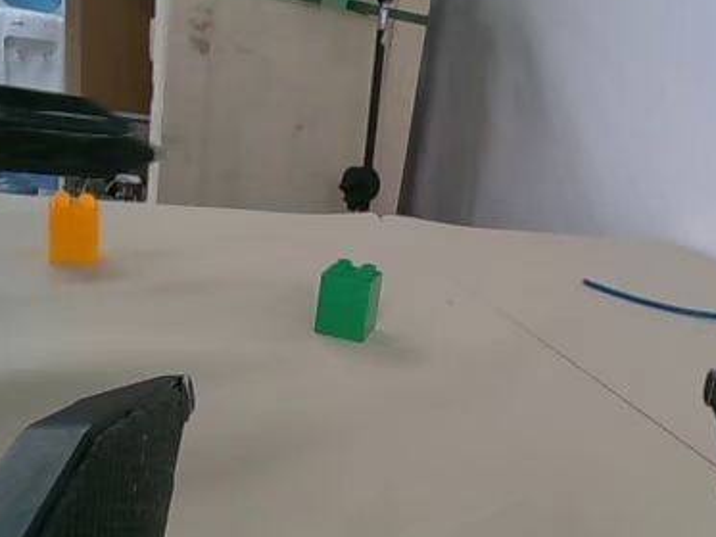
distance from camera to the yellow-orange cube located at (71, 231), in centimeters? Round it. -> I'd estimate 53 centimeters.
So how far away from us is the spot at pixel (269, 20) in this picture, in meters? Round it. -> Approximately 1.19 meters.
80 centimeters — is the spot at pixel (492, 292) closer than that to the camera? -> yes
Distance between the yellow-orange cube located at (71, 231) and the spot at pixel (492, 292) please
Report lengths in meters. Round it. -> It comes to 0.31 meters.
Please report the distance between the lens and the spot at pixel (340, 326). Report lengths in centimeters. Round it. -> I'd estimate 46 centimeters.
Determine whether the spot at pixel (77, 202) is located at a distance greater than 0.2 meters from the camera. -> yes
